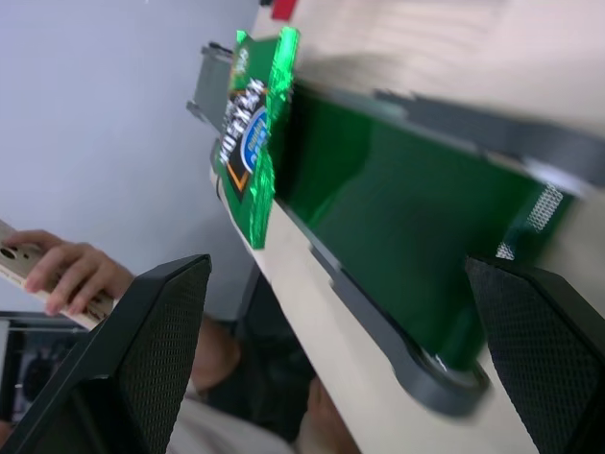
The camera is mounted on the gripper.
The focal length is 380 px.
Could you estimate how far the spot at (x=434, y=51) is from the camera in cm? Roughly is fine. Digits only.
26
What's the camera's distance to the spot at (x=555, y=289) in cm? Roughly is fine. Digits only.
7
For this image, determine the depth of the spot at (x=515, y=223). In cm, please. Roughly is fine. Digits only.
11
